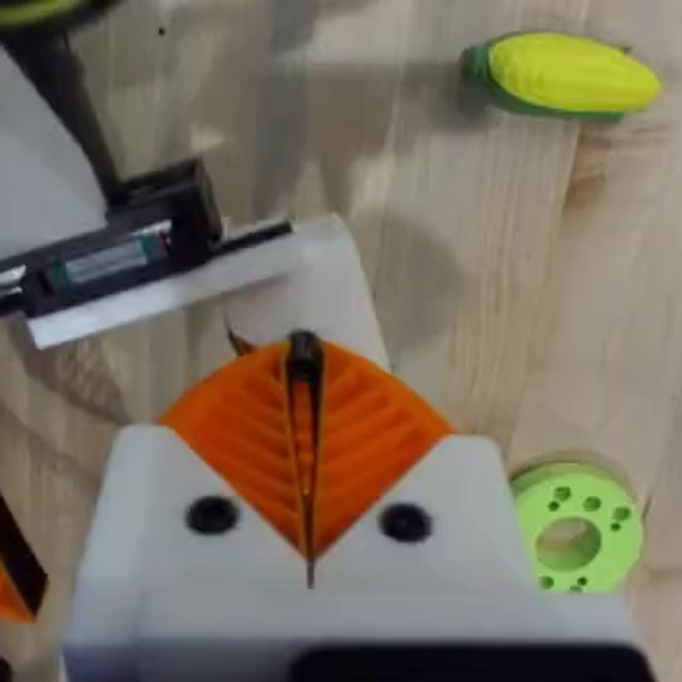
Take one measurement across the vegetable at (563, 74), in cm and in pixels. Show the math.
Physical size ≈ 8.9 cm
Endpoints: (462, 64), (661, 85)
Size in pixels = √((661 − 462)² + (85 − 64)²) = 200 px
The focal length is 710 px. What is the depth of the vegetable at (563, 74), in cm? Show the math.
Depth = focal length × physical size / size in pixels = 710 × 8.9 / 200 = 31.6 cm
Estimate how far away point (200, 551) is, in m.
0.131
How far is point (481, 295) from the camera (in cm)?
37.8
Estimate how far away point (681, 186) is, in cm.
36.2
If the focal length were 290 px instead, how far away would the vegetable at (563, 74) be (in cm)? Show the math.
Depth = focal length × physical size / size in pixels = 290 × 8.9 / 200 = 12.9 cm
